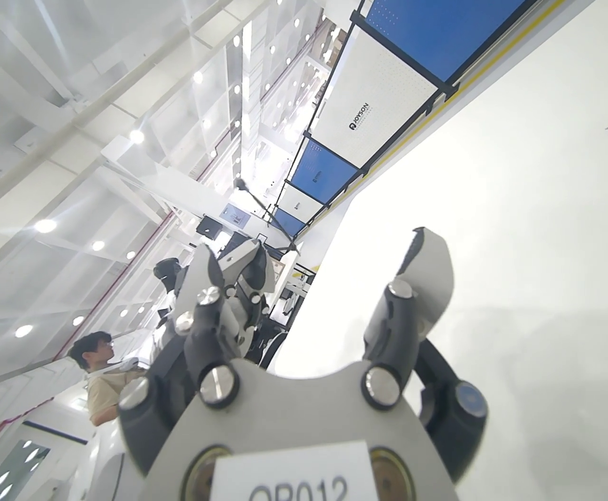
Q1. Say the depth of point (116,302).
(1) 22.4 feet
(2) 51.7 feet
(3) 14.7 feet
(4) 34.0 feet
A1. 1

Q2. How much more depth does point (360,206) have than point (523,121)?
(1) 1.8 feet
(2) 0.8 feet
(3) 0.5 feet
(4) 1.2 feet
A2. 4

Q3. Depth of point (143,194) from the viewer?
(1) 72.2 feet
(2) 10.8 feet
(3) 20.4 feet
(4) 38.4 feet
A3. 3

